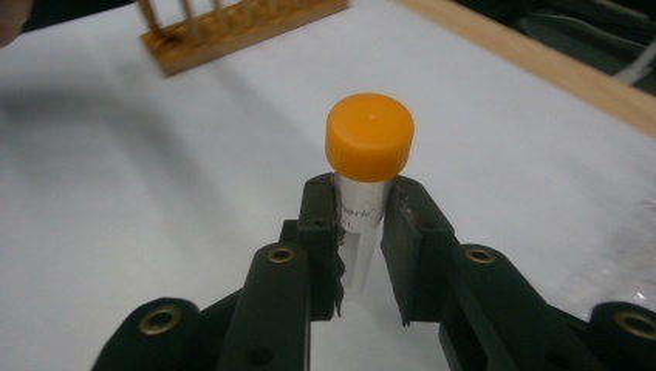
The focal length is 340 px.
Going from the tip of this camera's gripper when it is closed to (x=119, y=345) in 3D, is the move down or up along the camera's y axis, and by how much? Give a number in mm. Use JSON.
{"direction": "down", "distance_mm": 19}

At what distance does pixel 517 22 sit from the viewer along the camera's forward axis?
1.569 meters

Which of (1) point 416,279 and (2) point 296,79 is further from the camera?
(2) point 296,79

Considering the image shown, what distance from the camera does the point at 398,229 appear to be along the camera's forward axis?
8.5 centimetres

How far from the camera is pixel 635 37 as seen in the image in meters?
1.497

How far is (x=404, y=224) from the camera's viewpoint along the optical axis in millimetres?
80

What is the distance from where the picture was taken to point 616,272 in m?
0.215

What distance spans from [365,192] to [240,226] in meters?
0.178

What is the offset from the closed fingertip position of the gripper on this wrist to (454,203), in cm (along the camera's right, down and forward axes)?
(8.6, 0.7, 13.8)

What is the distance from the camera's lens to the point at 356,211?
3.37 inches

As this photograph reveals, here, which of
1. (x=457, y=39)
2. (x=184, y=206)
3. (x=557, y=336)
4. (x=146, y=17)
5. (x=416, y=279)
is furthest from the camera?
(x=457, y=39)

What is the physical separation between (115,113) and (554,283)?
37.9cm

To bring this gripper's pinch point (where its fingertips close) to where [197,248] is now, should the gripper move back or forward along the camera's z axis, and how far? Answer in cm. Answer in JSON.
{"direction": "forward", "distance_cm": 11.8}

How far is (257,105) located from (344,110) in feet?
0.872

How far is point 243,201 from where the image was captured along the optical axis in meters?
0.252

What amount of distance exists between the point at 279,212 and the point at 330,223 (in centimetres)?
17.4

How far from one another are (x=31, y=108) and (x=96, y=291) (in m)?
0.219

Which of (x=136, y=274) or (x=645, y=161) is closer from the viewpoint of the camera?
(x=136, y=274)

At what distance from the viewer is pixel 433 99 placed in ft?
1.050

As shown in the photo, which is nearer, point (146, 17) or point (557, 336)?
point (557, 336)

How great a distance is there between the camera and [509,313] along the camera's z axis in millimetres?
55

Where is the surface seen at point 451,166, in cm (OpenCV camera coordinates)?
(10.0, -1.5, 27.1)

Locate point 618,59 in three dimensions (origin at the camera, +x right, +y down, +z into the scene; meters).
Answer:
(1.223, -0.529, 1.407)

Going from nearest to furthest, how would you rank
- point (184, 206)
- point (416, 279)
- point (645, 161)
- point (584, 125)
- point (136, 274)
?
point (416, 279), point (136, 274), point (184, 206), point (645, 161), point (584, 125)

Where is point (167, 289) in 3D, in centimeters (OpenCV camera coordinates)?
(-10.1, 6.7, 21.3)

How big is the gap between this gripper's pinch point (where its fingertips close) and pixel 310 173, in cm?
15.8

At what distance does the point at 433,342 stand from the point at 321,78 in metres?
0.256
